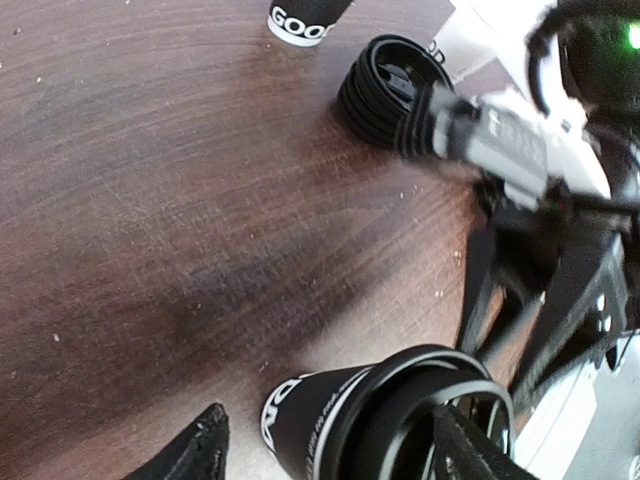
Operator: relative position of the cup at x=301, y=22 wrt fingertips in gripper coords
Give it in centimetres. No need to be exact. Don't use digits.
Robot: three centimetres to the left, seventeen centimetres up, twenty-seven centimetres forward
